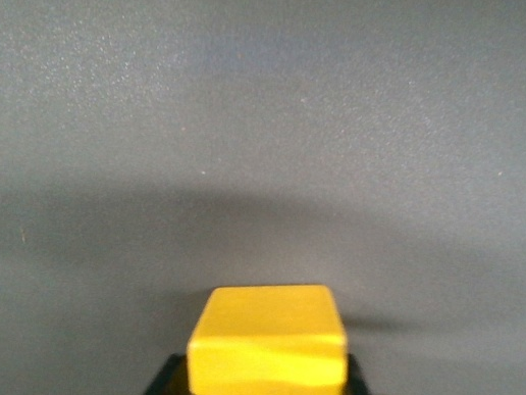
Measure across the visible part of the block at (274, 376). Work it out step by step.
Real size ≈ 5.0 cm
Opposite edges: (189, 378), (346, 376)
Size in pixels = sqrt((346 - 189)^2 + (378 - 376)^2) = 157 px
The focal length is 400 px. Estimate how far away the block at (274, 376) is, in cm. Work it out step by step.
Depth = focal length * real size / size in pixels = 400 * 5.0 / 157 = 12.7 cm
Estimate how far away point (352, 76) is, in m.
0.150
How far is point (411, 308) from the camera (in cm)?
16.9
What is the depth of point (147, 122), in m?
0.153
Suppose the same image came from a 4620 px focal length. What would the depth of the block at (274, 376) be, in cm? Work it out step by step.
Depth = focal length * real size / size in pixels = 4620 * 5.0 / 157 = 147.1 cm
